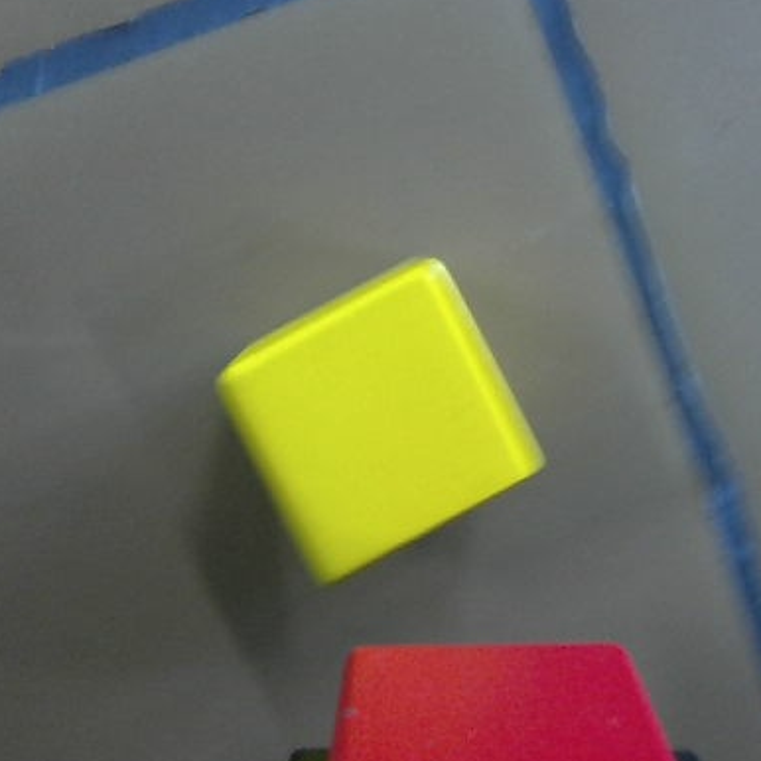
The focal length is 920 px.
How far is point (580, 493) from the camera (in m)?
0.241
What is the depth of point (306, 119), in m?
0.228
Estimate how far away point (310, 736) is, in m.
0.235
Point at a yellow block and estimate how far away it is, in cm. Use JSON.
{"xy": [375, 411], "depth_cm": 18.3}
